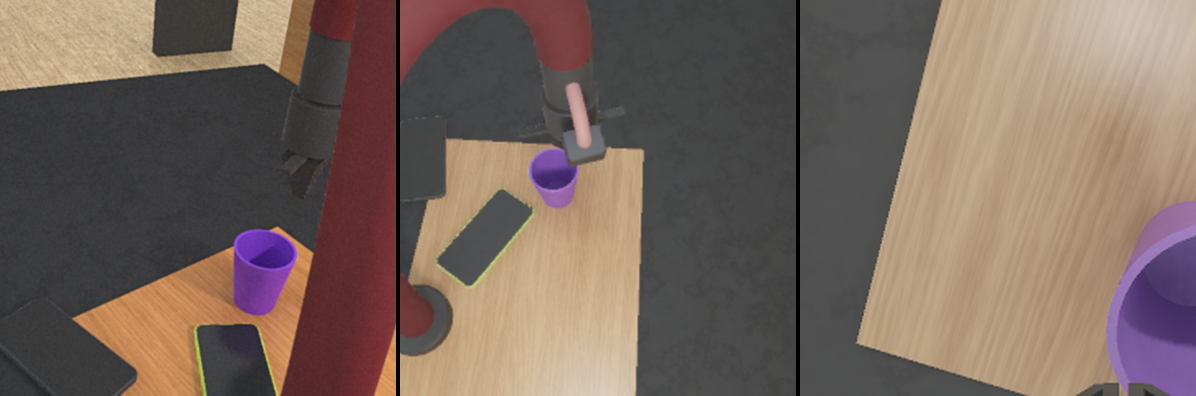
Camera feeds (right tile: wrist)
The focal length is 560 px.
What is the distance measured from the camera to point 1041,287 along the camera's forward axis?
0.238 meters

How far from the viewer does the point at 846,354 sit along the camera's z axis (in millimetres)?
267

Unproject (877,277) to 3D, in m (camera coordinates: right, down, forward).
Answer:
(-0.049, 0.034, 0.252)

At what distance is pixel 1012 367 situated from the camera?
0.248 meters

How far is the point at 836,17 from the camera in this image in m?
0.236

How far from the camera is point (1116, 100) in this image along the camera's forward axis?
0.707ft

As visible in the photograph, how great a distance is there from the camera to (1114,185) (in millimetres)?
222

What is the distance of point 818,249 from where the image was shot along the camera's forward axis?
258 mm

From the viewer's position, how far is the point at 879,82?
23.8 cm

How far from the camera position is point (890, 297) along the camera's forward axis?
0.253 m

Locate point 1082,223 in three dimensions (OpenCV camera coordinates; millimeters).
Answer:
(35, 10, 228)
